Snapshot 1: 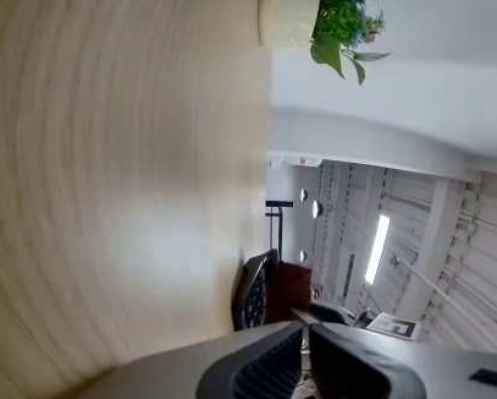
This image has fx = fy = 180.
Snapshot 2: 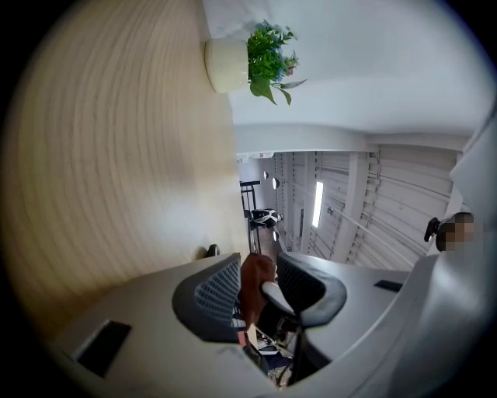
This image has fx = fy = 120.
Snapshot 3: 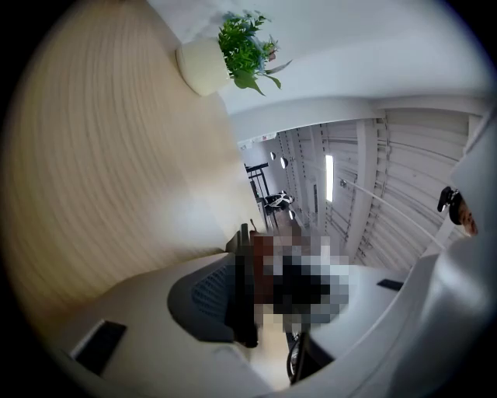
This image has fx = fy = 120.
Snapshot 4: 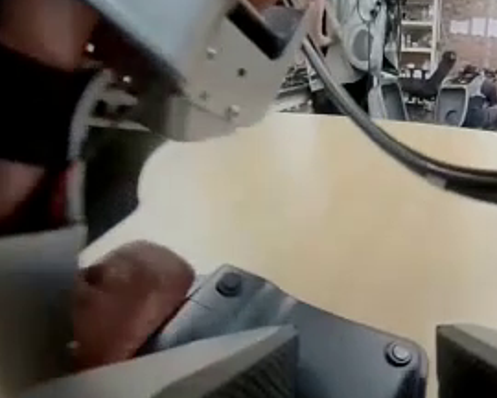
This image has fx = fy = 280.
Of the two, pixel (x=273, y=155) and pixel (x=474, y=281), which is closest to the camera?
pixel (x=474, y=281)

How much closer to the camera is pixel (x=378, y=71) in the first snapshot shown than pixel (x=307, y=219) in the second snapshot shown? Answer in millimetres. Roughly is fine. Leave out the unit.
3085

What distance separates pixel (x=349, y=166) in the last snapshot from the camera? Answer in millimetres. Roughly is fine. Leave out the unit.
340

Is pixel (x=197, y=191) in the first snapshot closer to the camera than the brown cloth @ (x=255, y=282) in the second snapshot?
Yes

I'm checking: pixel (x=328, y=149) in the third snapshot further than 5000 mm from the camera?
No

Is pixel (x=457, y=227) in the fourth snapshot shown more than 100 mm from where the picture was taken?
Yes

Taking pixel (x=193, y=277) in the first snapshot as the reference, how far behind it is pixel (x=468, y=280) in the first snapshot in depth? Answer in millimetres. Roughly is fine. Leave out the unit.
841

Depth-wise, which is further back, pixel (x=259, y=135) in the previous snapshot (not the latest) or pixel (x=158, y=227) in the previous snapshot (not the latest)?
pixel (x=259, y=135) in the previous snapshot (not the latest)

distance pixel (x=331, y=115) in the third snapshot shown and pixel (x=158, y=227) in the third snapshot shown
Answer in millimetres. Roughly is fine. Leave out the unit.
1622

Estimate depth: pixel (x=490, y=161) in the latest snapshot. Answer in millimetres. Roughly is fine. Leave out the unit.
291

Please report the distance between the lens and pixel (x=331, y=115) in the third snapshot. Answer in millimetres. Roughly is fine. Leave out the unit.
1035

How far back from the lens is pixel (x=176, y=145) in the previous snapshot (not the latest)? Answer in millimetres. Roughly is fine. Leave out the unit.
108

